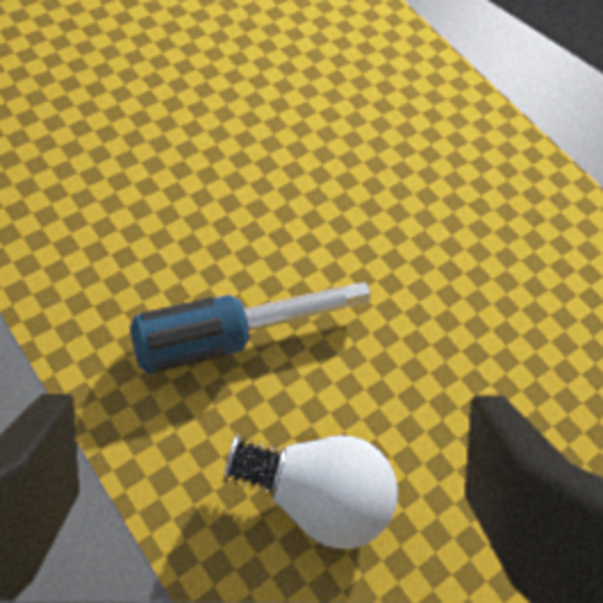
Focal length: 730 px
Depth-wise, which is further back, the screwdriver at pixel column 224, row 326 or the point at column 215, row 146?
the point at column 215, row 146
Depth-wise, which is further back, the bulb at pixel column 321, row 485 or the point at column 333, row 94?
the point at column 333, row 94
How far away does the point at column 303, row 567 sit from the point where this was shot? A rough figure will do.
24 centimeters
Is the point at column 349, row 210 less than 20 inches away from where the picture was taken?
yes
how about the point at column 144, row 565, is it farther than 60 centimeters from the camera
no
